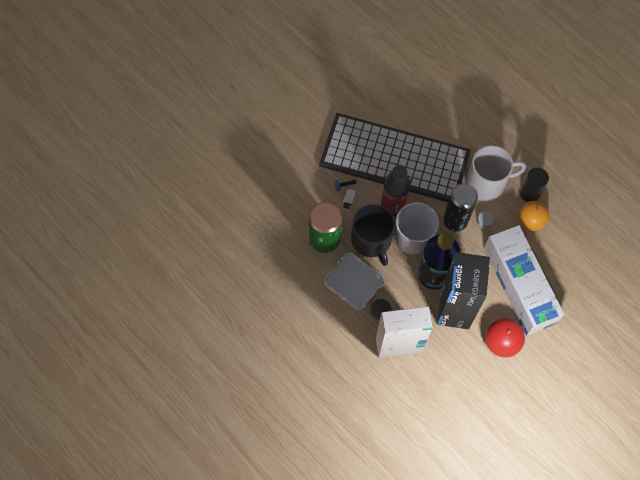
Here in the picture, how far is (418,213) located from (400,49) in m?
0.432

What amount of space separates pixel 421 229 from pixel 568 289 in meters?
0.323

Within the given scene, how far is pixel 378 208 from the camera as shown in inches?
79.63

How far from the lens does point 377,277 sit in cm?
203.9

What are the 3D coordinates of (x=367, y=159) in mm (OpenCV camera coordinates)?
(101, -171, 2119)

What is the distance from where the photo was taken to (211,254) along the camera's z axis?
6.748ft

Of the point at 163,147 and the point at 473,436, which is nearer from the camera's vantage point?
the point at 473,436

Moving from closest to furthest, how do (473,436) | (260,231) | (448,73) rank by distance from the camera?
(473,436)
(260,231)
(448,73)

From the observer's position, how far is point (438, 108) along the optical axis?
218.4 centimetres

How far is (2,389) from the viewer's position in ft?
6.404

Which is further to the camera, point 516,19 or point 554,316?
point 516,19

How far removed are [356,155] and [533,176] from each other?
372mm

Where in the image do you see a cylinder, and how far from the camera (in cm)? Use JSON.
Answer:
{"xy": [534, 184], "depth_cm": 203.2}

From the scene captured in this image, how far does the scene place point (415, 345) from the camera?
1926mm

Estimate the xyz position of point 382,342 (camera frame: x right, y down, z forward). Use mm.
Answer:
(118, 193, 1877)

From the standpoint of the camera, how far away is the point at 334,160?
211.7cm

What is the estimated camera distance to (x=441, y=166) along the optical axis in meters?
2.114

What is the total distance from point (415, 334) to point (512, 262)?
10.85 inches
